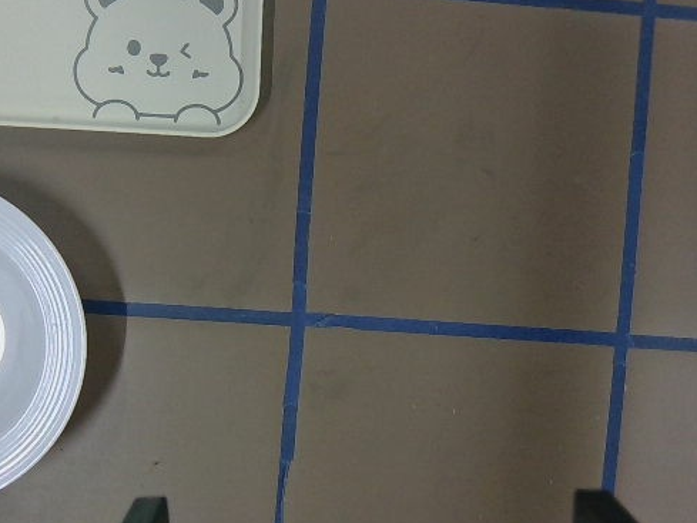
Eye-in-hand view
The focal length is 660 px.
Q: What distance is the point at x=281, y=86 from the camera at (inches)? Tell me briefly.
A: Roughly 18 inches.
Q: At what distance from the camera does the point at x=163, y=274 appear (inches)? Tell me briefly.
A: Looks like 18 inches.
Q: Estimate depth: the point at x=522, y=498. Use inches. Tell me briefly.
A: 19 inches, roughly.
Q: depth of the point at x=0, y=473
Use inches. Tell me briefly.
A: The point at x=0, y=473 sits about 17 inches away.
